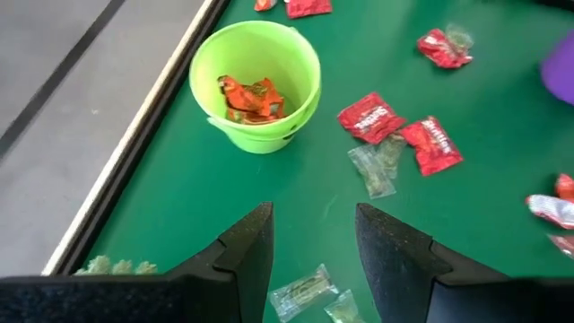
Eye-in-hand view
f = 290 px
Question: Where's the red candy packet near x=439, y=156 relative to the claw, left or right?
Answer: right

Question: Compute the displacement from the fingertips to the lime green basket near x=257, y=49 in the end-effector frame.
Answer: 53 mm left, 67 mm up, 317 mm forward

Question: The red candy packet near x=439, y=156: how far in front of the fingers, along the direction the hand points?
Answer: 301 mm

